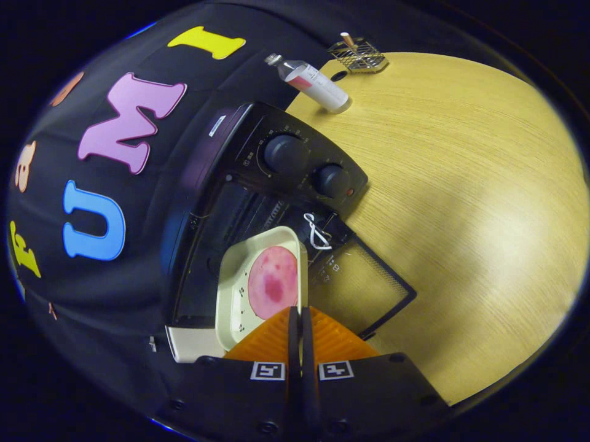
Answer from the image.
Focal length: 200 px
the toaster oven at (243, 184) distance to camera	0.160 m
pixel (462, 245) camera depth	0.154 m
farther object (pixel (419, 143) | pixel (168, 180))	pixel (168, 180)
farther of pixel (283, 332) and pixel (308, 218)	pixel (308, 218)
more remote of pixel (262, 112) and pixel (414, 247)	pixel (414, 247)
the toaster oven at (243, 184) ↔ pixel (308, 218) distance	0.092 m
